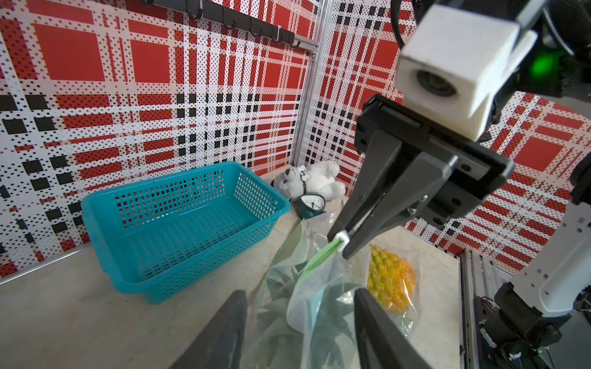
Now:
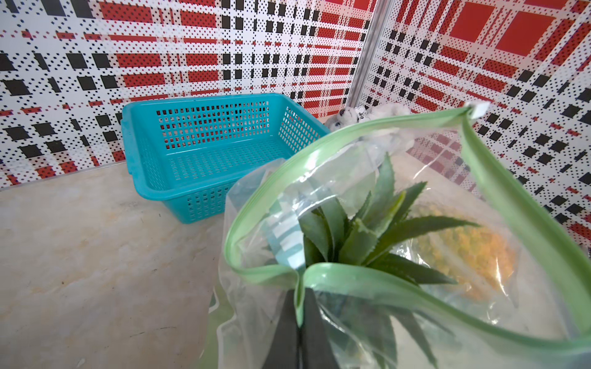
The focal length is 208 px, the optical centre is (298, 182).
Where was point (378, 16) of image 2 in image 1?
[307, 91]
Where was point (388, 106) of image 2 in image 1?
[323, 164]
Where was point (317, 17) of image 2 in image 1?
[258, 98]
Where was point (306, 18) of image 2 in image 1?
[249, 100]
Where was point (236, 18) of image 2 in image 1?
[190, 109]
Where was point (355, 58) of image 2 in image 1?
[292, 122]
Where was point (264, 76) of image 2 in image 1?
[216, 146]
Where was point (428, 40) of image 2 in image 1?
[345, 110]
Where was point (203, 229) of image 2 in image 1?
[174, 305]
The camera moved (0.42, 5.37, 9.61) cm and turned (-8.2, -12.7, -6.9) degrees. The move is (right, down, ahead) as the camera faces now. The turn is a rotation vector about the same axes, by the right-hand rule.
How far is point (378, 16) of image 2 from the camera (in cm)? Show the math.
Same point in image 1: (307, 91)
Lens distortion: small, but non-square pixels can throw off triangulation
Depth by eye ≈ 67.6 cm
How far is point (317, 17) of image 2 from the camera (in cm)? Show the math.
Same point in image 1: (258, 98)
Lens distortion: small, but non-square pixels can throw off triangulation
Depth by eye ≈ 56.6 cm
